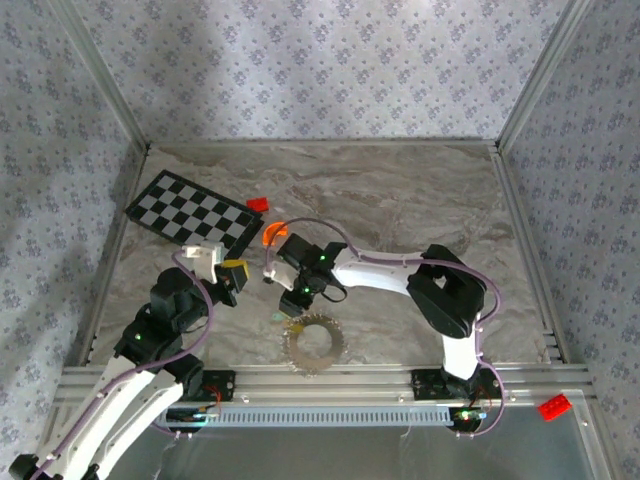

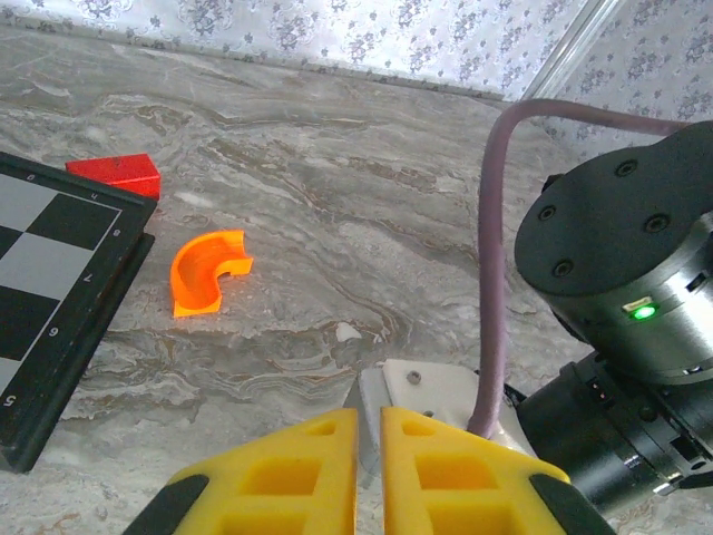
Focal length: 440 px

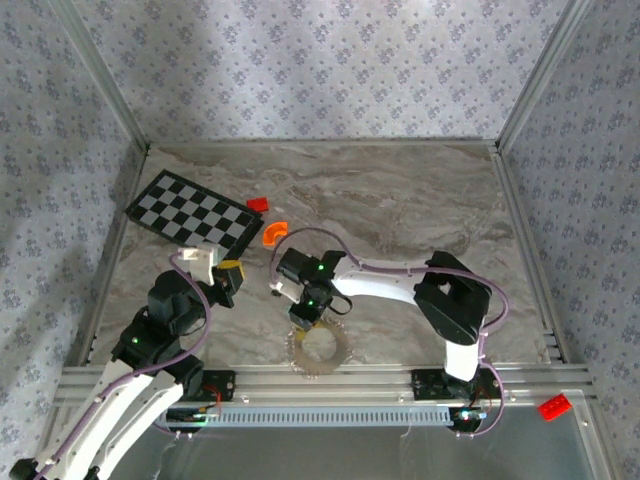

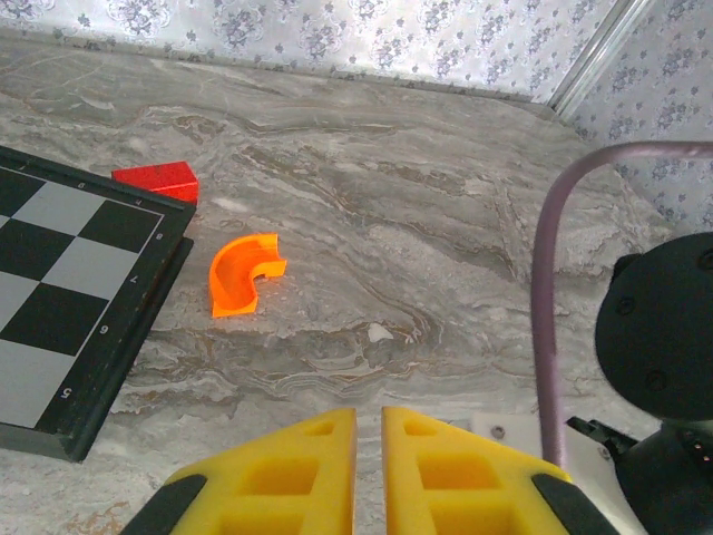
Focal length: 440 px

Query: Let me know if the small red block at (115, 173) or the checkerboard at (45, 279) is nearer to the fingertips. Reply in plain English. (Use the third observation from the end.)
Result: The checkerboard — that one's closer.
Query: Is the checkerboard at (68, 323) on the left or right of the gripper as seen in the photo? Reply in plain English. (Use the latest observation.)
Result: I'm going with left.
